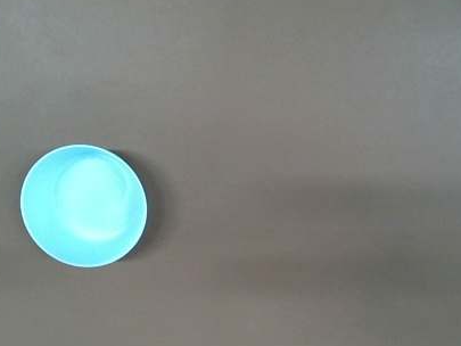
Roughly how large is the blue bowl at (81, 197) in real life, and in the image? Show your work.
Physical size ≈ 12.0 cm
Edge pixels: (21, 206), (146, 206)
Apparent size = 146 − 21 = 125 px
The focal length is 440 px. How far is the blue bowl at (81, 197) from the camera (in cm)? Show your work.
Depth = focal length × physical size ÷ apparent size = 440 × 12.0 ÷ 125 = 42.2 cm
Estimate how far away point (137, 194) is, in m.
0.448
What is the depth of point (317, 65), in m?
0.436
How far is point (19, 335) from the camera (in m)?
0.498
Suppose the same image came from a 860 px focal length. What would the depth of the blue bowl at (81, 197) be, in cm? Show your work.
Depth = focal length × physical size ÷ apparent size = 860 × 12.0 ÷ 125 = 82.6 cm
